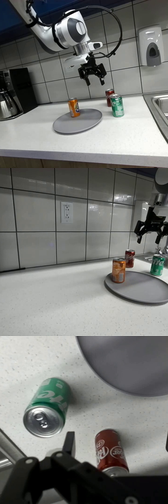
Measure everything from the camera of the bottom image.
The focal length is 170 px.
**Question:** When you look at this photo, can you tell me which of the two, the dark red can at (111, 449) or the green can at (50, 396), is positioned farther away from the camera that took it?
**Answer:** the dark red can

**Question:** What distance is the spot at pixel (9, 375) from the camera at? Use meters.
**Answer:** I'd say 0.303m.

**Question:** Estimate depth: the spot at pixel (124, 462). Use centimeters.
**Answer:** Close to 30.0cm.

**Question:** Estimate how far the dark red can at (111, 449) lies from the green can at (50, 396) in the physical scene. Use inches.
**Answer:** Estimated: 6.0in.

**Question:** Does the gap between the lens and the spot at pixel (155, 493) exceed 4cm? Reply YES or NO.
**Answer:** YES.

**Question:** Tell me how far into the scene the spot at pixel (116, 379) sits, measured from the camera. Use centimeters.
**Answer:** Close to 29.5cm.

